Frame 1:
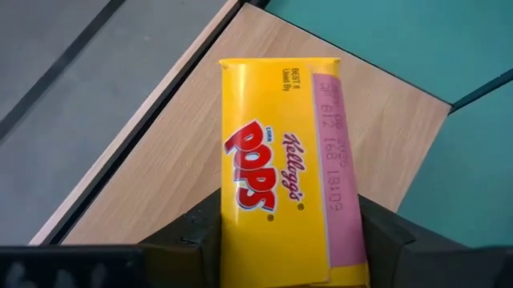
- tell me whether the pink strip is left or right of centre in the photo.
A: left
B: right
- B
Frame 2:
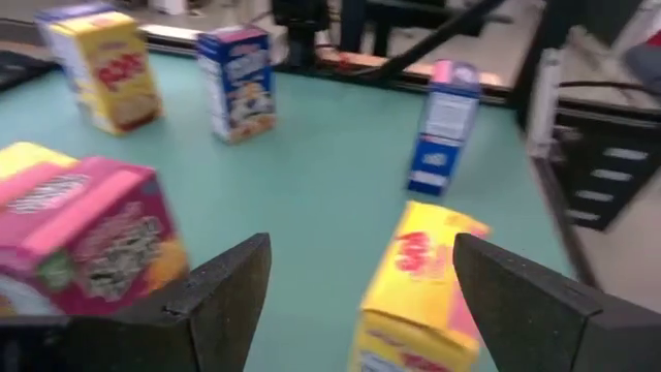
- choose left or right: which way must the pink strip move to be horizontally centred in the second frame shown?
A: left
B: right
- B
